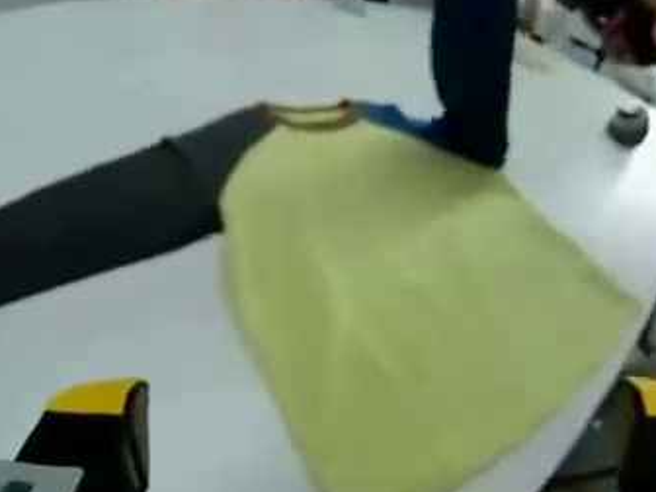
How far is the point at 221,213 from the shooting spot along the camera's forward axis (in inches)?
13.69

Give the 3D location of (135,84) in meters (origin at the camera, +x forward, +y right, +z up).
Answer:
(0.487, -0.266, 0.208)

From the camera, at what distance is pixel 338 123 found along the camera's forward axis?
50.6cm

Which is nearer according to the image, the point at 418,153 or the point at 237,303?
the point at 237,303

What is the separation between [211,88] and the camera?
0.518 m

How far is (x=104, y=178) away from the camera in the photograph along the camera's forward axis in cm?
34.6

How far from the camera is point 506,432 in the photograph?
0.798 feet

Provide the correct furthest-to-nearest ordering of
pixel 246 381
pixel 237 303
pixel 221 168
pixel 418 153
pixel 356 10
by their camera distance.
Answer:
1. pixel 356 10
2. pixel 418 153
3. pixel 221 168
4. pixel 237 303
5. pixel 246 381

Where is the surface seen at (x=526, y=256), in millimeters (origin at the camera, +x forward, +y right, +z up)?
(388, 200, -14)

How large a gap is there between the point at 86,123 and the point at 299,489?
42.1 cm

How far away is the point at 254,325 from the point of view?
276 mm

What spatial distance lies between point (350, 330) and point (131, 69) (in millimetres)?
495

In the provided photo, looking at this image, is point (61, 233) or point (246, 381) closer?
point (246, 381)

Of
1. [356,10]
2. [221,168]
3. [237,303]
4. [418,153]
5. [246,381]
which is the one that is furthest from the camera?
[356,10]

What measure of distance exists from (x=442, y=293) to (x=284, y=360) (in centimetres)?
14.4

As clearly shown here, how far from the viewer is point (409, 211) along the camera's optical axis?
0.403 metres

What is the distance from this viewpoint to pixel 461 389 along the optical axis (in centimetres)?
26.5

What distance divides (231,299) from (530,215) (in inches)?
13.86

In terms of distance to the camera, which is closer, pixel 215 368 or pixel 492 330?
pixel 215 368

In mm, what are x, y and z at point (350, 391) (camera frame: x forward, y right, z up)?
(253, 12, -93)

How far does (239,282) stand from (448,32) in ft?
1.033

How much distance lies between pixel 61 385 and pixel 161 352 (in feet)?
0.237

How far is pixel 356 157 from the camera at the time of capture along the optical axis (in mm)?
460
